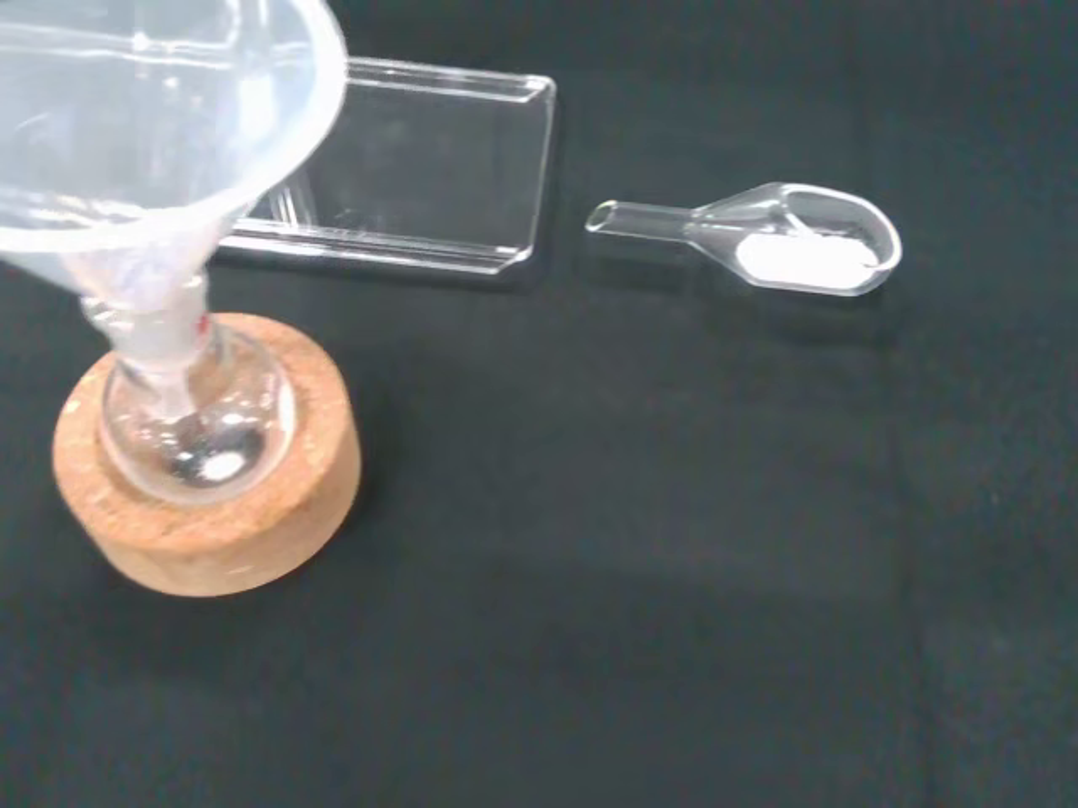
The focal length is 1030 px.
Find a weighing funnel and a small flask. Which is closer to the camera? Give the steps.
Weighing funnel: pixel (790, 239), depth ≈ 36.5 cm
Small flask: pixel (186, 421), depth ≈ 26.3 cm
Compare the depths: 26.3 < 36.5
Answer: small flask
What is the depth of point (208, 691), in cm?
28.1
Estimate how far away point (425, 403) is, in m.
0.34
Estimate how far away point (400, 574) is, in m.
0.30
